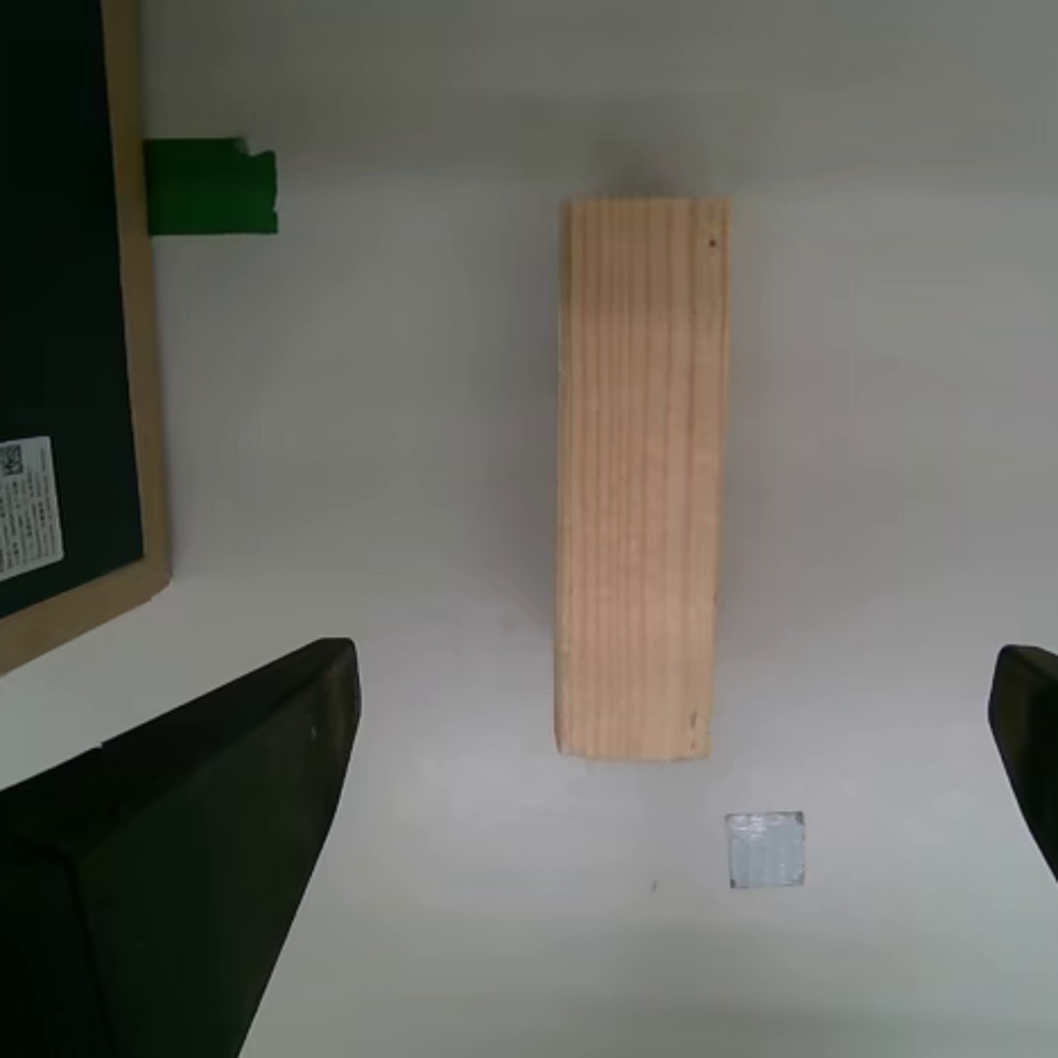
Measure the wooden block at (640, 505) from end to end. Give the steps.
True size: about 12.3 cm
Opposite edges: (636, 759), (647, 200)
Size in the image = sqrt((647 - 636)^2 + (759 - 200)^2) = 559 px
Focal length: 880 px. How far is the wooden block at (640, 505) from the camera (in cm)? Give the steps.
Depth = focal length * true size / size in the image = 880 * 12.3 / 559 = 19.4 cm
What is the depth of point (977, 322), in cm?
24.1
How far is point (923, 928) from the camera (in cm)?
27.4
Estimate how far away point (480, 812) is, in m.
0.275
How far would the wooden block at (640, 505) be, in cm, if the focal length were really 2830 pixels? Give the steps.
Depth = focal length * true size / size in the image = 2830 * 12.3 / 559 = 62.3 cm
